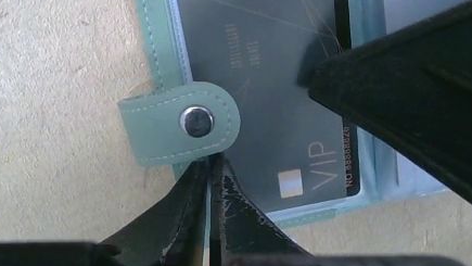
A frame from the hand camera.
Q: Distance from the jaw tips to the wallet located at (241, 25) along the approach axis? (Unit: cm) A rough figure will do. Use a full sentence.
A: The fingertips would come level with the wallet located at (241, 25) after a forward move of 3 centimetres.
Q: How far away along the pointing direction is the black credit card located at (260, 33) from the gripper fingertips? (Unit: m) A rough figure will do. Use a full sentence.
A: The fingertips would come level with the black credit card located at (260, 33) after a forward move of 0.03 metres.
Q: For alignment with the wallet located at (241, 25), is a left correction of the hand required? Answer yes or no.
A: No
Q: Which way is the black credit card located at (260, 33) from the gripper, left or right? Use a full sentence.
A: Relative to the gripper, the black credit card located at (260, 33) is on the right.
